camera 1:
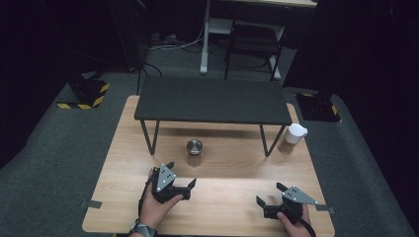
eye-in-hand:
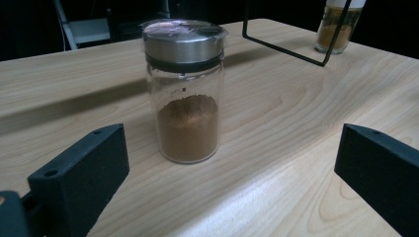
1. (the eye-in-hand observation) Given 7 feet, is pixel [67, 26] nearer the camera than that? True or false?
true
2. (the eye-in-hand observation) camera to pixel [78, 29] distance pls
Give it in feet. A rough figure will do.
It's roughly 5 feet from the lens.
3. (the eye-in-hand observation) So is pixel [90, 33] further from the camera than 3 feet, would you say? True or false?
true
